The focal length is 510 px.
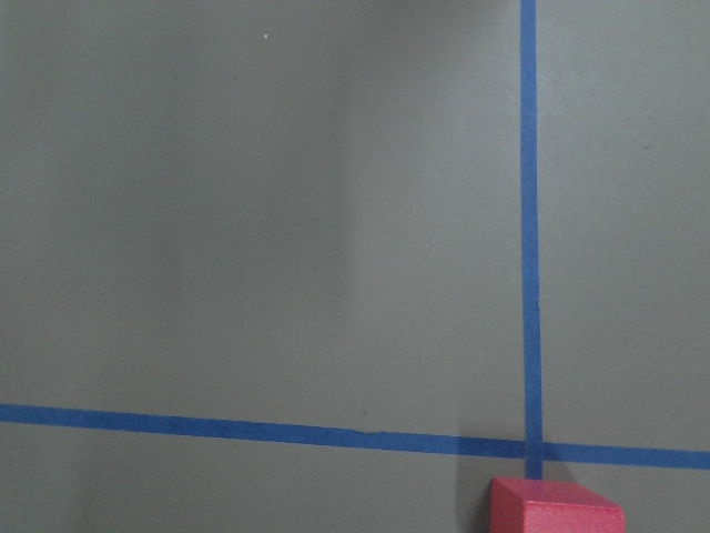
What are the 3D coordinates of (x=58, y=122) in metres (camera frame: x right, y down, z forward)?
(-0.189, -0.093, 0.327)

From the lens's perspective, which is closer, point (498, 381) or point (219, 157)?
point (498, 381)

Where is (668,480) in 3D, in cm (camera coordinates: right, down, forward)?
(17.9, 12.1, 29.2)

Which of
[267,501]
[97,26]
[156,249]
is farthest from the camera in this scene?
[97,26]

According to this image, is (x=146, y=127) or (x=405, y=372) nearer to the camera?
(x=405, y=372)

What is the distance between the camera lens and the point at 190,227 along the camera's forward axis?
0.316 meters

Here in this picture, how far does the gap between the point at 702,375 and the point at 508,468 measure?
0.419 ft

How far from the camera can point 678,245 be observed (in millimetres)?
314

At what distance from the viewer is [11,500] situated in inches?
11.41

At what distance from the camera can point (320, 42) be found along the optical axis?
1.100 ft

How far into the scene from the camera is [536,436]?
296 mm

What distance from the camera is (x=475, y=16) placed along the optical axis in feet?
1.109

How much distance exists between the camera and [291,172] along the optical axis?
1.053 feet

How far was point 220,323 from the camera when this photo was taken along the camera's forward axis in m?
0.306

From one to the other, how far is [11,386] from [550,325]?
0.319 m

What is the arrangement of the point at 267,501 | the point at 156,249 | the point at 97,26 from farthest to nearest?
the point at 97,26 > the point at 156,249 > the point at 267,501

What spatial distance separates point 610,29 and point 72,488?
0.435m

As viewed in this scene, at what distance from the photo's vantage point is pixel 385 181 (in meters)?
0.320

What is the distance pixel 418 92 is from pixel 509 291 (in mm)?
138

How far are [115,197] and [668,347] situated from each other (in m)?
0.346

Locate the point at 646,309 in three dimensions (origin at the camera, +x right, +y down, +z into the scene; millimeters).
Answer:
(174, 24, 308)

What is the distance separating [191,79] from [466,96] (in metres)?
0.177
